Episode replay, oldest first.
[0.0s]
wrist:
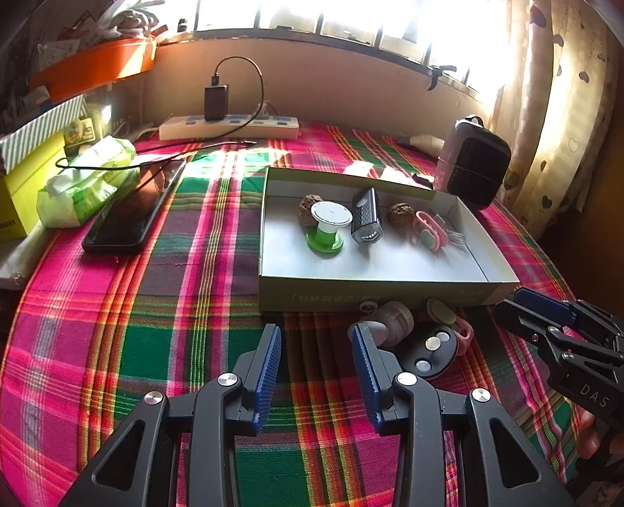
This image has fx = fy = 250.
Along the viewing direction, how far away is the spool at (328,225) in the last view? roughly 20.4 centimetres
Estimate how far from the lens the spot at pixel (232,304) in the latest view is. roughly 16.7 centimetres
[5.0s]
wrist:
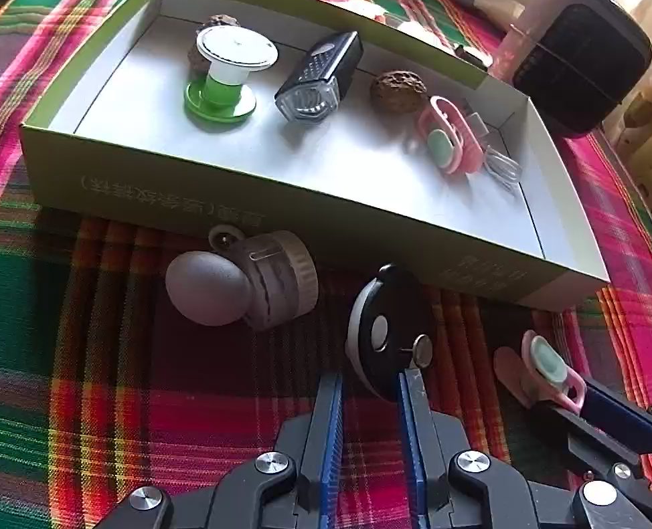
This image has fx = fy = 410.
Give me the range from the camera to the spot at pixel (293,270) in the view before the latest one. roughly 19.6 centimetres
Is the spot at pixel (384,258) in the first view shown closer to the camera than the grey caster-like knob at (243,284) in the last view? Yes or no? no
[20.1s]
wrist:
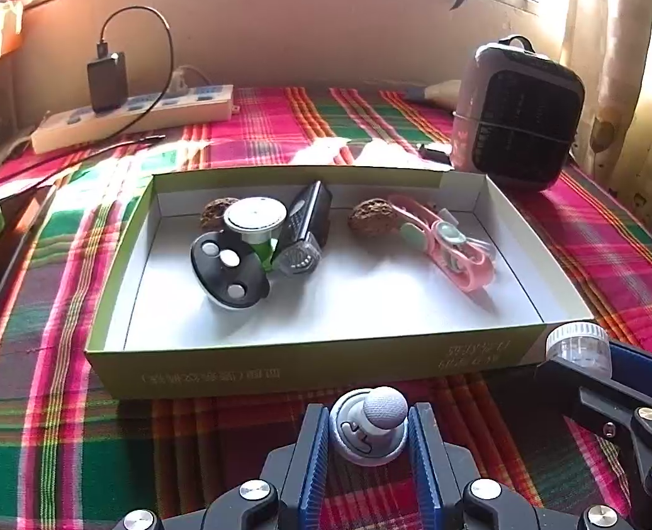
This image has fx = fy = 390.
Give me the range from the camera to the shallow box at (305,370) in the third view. roughly 15.3 centimetres
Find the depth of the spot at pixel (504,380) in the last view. roughly 17.8 centimetres
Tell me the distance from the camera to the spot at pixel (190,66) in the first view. roughly 40.0 centimetres
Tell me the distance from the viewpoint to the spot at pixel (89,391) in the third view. roughly 15.7 centimetres
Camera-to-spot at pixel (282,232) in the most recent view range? roughly 22.7 centimetres
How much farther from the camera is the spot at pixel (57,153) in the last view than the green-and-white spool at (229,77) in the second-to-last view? 21.0 centimetres
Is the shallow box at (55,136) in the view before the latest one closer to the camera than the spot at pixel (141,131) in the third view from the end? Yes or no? yes
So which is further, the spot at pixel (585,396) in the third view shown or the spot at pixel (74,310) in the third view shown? the spot at pixel (74,310) in the third view shown
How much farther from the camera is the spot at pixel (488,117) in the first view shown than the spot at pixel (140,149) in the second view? 44.7 centimetres
